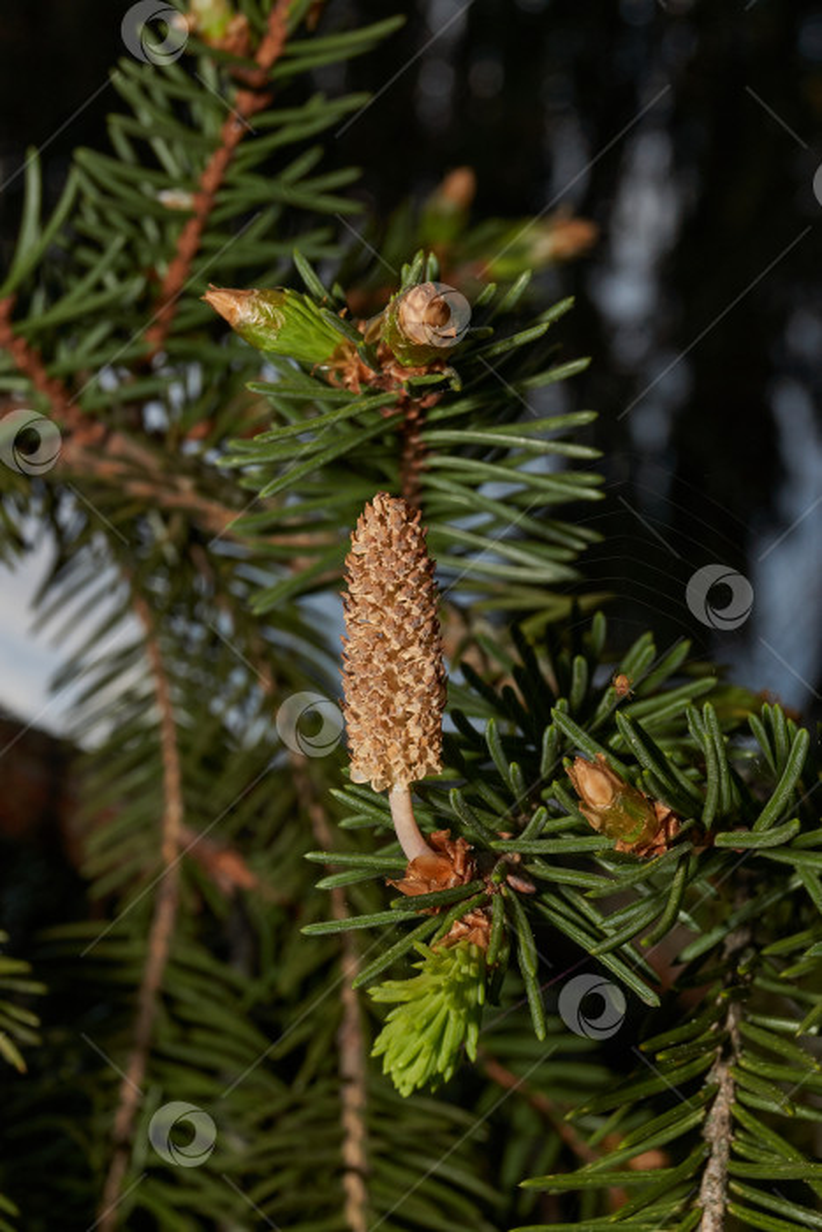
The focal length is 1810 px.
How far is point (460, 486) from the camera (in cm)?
21.8
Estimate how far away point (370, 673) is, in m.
0.16
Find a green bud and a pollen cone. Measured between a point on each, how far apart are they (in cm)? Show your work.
Green bud: pixel (432, 1016), depth ≈ 15.9 cm
Pollen cone: pixel (393, 648), depth ≈ 16.0 cm
Difference in the image plane ≈ 3.3 cm
Depth difference = 16.0 − 15.9 = 0.1 cm
Straight-line distance = √(difference in the image plane² + depth difference²) = √(3.3² + 0.1²) = 3.3 cm
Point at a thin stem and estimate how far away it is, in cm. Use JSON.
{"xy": [407, 824], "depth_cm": 16.4}
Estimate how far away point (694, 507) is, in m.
0.19
